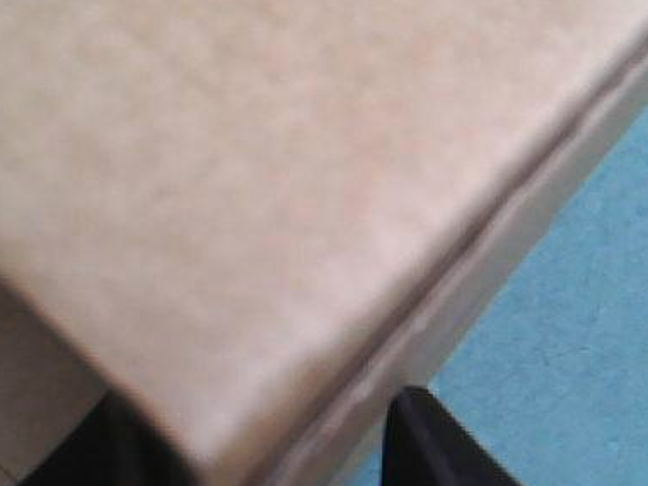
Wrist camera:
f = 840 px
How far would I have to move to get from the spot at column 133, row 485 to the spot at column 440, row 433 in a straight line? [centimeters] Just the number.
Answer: 3.7
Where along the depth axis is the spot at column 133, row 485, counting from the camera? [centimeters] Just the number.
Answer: 10.0
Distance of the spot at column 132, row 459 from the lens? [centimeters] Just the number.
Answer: 9.9
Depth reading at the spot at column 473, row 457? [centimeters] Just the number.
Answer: 9.9
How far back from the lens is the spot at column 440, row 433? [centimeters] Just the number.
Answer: 10.4
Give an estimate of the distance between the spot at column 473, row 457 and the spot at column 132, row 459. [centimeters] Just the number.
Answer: 4.0
